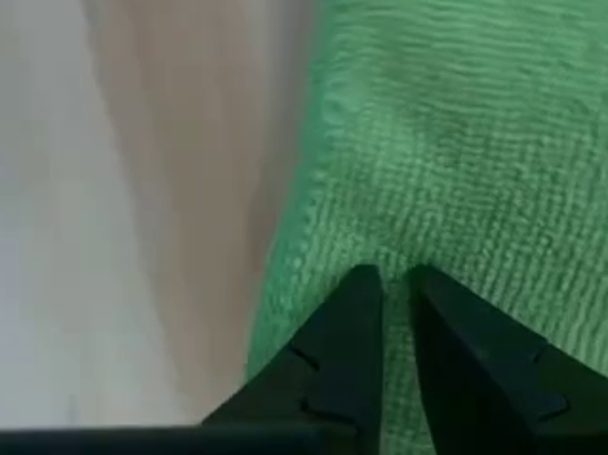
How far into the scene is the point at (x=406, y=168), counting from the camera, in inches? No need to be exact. It's 4in away.
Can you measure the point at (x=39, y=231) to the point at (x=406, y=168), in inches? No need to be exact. Around 3in, point to point.
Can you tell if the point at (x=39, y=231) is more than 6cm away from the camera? Yes
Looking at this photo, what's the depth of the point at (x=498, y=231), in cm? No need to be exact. The point at (x=498, y=231) sits about 10cm away.
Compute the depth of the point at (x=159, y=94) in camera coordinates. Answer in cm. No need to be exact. I'd estimate 12cm.
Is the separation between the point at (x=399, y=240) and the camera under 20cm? Yes
